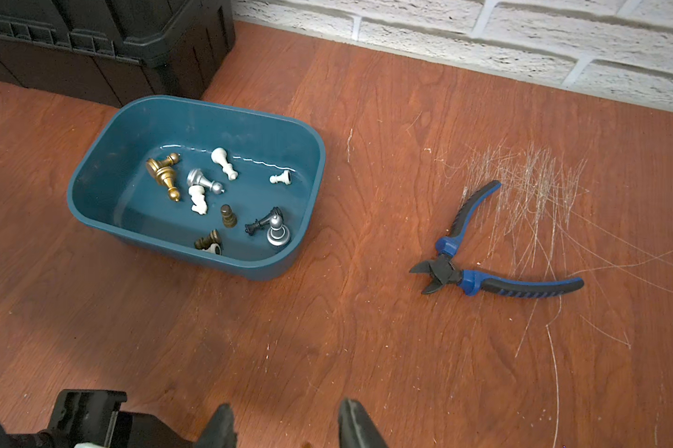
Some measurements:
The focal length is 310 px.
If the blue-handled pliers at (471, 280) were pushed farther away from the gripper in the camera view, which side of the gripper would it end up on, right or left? right
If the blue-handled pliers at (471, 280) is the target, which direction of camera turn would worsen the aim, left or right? left
